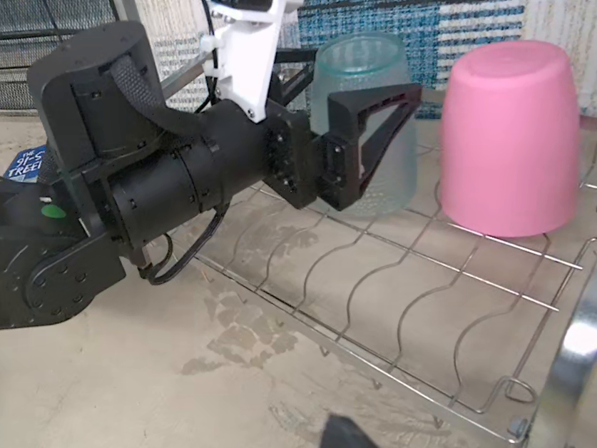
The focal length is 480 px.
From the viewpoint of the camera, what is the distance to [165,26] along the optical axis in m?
0.607

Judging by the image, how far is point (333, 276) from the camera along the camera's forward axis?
44.7 centimetres

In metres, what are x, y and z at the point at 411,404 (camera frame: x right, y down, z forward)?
(0.066, 0.109, 0.369)

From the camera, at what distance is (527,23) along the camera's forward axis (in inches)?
21.38

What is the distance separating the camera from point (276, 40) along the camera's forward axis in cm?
28.5

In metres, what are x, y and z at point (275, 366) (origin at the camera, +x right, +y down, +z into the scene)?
(-0.022, 0.100, 0.390)

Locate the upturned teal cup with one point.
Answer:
[364,80]

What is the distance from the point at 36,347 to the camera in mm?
408

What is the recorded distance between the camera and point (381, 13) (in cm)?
55.6

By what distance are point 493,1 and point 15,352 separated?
1.823 feet

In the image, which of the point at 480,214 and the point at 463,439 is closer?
the point at 463,439

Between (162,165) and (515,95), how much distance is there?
0.209 m

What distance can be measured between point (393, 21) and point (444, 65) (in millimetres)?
70

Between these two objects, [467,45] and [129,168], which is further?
[467,45]

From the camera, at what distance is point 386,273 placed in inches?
17.53

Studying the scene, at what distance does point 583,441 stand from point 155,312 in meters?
0.293

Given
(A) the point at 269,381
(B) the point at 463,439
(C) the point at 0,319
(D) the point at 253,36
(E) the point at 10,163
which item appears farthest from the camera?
(E) the point at 10,163

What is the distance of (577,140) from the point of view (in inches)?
14.07
